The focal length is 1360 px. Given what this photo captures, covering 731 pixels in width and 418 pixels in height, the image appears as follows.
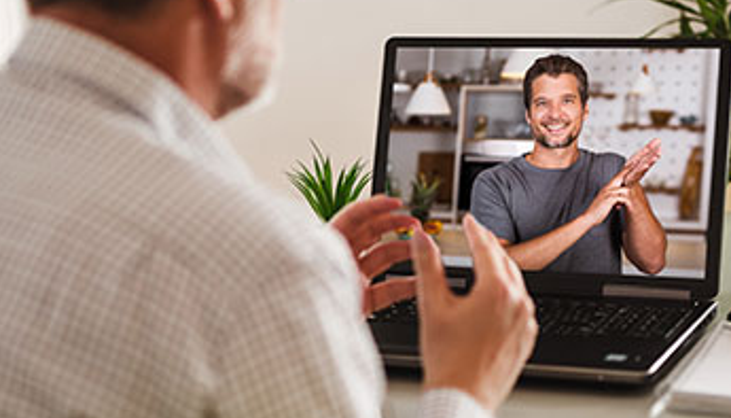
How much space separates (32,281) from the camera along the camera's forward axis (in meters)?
0.78

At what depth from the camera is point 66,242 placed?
78 centimetres

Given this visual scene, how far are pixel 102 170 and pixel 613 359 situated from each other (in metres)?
0.56

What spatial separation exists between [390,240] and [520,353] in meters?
0.51

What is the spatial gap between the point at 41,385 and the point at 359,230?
2.24ft

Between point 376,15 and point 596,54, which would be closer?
point 596,54

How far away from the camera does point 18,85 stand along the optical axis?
89cm

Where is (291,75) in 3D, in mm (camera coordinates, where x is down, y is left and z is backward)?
(-297, 165, -3013)

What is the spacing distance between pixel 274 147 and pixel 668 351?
6.24 ft

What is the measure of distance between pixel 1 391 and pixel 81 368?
0.16ft

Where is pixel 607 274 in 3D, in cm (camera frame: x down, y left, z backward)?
(7, -27, -149)

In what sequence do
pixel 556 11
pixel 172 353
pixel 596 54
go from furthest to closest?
pixel 556 11 > pixel 596 54 > pixel 172 353

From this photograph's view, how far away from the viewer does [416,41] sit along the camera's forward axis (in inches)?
63.6

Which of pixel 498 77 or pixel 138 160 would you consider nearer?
pixel 138 160

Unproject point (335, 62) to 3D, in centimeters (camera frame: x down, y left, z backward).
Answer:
(-32, 7, -300)

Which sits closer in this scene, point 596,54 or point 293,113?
point 596,54

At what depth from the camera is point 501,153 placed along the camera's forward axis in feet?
5.06

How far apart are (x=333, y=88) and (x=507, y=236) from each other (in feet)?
4.98

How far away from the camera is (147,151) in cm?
82

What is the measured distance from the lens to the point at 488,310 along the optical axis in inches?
41.6

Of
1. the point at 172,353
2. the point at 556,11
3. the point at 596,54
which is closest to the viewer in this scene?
the point at 172,353

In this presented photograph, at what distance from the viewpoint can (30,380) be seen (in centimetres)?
78

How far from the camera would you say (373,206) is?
144cm
